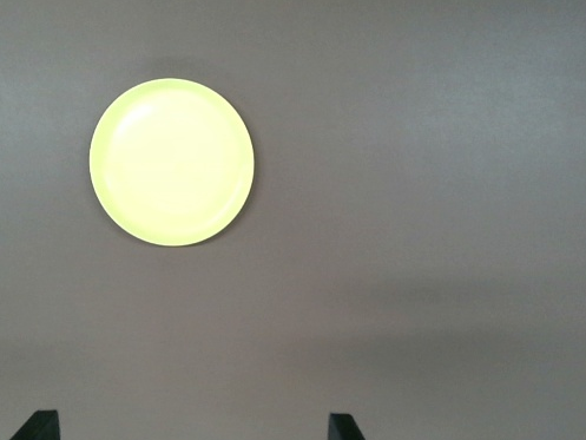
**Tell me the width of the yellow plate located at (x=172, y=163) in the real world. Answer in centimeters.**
18.3 cm wide.

